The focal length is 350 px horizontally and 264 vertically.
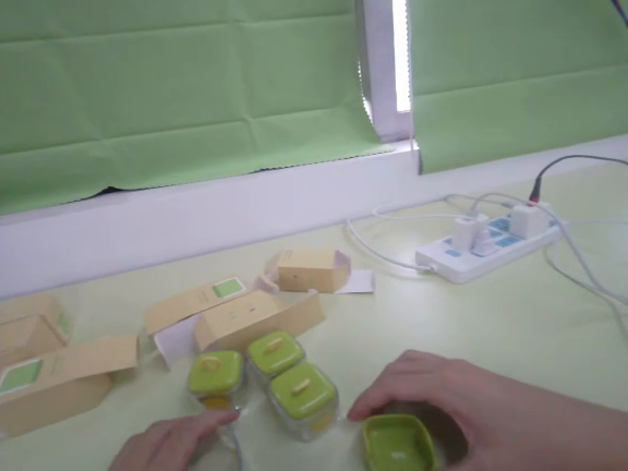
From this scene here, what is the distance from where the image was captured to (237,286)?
0.425m

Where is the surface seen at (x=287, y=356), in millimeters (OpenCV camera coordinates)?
(-24, 136, 336)

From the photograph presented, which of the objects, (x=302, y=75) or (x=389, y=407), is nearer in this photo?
(x=389, y=407)

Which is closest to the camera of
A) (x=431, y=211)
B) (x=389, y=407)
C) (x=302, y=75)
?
(x=389, y=407)

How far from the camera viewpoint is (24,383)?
327mm

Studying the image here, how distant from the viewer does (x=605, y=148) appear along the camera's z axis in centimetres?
76.2

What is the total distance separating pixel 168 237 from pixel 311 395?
14.31 inches

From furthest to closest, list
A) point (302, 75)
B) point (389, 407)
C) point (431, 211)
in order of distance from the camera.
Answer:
1. point (431, 211)
2. point (302, 75)
3. point (389, 407)

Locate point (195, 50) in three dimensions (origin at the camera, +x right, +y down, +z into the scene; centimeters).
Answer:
(-18.0, -37.2, 47.6)

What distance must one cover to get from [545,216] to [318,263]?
12.51 inches

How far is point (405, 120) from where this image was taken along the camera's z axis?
25.29 inches

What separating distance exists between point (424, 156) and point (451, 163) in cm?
6.5

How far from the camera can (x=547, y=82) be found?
25.03 inches

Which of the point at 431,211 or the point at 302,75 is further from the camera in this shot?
the point at 431,211

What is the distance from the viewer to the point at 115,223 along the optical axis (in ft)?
1.677

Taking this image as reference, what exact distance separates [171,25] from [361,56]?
0.314m

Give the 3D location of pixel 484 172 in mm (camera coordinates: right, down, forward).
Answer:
(328, -164, 692)

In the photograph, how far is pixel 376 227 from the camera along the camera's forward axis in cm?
58.7

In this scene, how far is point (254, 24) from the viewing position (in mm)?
482

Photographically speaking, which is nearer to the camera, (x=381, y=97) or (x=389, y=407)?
(x=389, y=407)

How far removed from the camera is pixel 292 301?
1.295 feet

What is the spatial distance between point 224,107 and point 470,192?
50.7 centimetres

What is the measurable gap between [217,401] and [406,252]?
32.9cm
